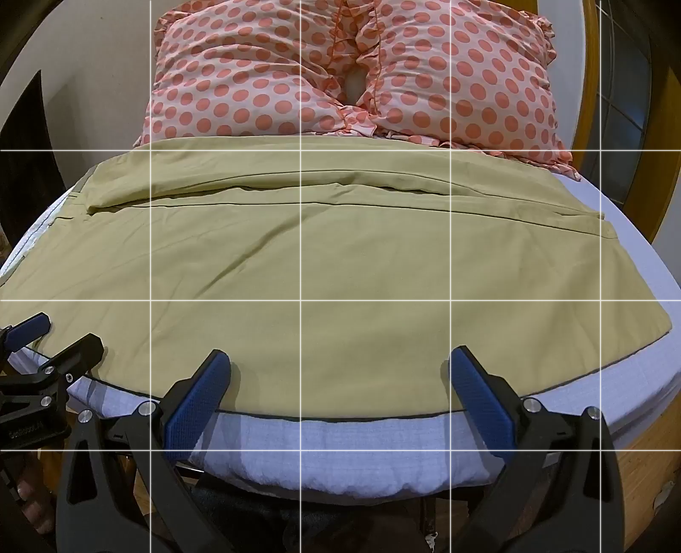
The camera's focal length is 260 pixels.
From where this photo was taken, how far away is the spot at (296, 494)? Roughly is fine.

Somewhere near 0.08m.

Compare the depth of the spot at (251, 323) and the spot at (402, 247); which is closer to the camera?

The spot at (251, 323) is nearer.

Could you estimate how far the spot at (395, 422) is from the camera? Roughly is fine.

Its depth is about 0.10m.

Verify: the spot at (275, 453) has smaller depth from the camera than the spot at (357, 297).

Yes.

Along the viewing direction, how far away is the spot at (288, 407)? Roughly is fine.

It's 0.10m away.

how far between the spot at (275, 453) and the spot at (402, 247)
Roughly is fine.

approx 0.15m

